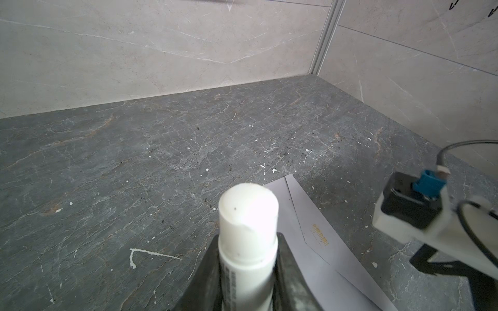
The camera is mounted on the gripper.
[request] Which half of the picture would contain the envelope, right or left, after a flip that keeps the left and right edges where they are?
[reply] right
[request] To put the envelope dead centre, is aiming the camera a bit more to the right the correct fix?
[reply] yes
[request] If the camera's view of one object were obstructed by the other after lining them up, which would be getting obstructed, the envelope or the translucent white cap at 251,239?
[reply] the envelope
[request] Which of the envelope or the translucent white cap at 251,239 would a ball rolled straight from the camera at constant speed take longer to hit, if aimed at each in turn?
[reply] the envelope
